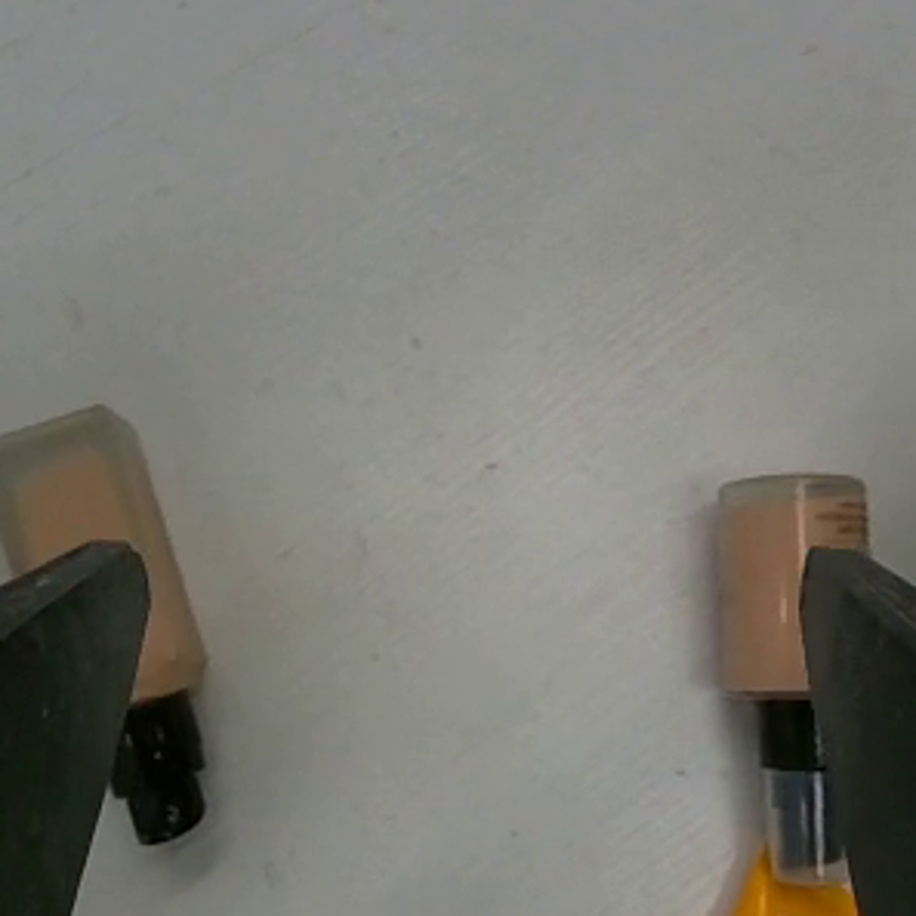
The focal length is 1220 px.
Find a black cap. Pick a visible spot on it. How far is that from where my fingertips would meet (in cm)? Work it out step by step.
Where the fingertips would meet: at (467, 573), depth: about 14.9 cm
Black cap: at (158, 757), depth: about 27.7 cm
Forward = object depth - fingertip depth = 27.7 - 14.9 = 12.8 cm
Right of the fingertips: about -7.5 cm
Down from the fingertips: about 5.7 cm
Distance = sqrt(forward^2 + right^2 + down^2) = sqrt(12.8^2 + (-7.5)^2 + 5.7^2) = 15.9 cm
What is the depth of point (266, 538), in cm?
31.1
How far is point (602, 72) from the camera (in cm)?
34.1
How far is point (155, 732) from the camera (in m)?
0.278
